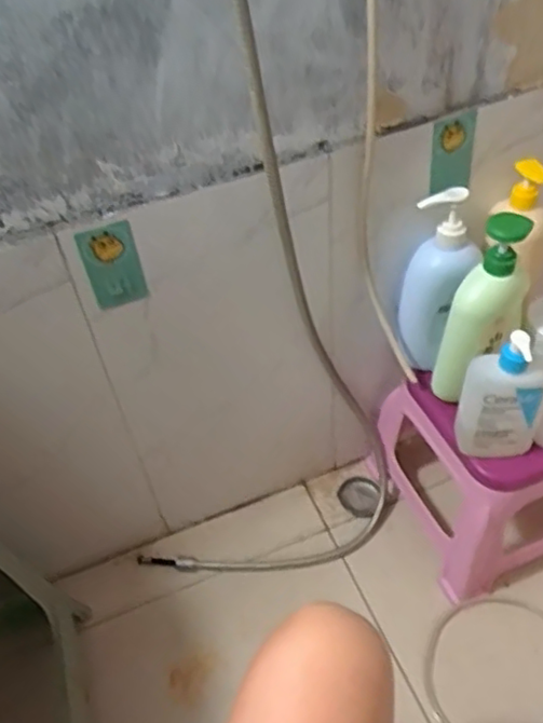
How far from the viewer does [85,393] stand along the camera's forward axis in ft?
2.74

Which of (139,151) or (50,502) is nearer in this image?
(139,151)

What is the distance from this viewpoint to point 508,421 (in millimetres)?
815

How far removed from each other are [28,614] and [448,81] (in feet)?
3.10

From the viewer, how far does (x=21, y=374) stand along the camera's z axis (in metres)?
0.78

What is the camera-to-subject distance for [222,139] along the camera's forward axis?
2.283 ft

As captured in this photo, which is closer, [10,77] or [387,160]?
[10,77]

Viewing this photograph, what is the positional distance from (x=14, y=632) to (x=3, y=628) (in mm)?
18

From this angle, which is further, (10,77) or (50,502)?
(50,502)

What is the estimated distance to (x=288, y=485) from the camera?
1.17 meters

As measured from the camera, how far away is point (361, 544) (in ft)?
3.60

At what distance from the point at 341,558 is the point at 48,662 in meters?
0.47

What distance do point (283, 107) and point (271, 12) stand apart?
0.329ft

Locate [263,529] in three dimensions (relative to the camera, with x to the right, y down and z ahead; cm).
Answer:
(-1.3, 28.2, 112.6)

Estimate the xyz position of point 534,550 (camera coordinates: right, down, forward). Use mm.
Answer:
(398, 287, 1020)

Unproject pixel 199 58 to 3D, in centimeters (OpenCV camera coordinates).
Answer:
(-6.7, -28.1, 62.7)

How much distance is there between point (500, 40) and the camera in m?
0.75

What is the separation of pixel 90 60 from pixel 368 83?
28.6cm

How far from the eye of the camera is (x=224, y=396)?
954mm

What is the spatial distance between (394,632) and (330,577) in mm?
125

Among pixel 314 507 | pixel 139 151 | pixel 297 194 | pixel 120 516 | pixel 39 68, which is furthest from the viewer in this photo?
pixel 314 507

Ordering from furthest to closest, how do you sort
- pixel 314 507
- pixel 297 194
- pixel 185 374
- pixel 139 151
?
1. pixel 314 507
2. pixel 185 374
3. pixel 297 194
4. pixel 139 151

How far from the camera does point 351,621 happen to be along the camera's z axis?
495 mm
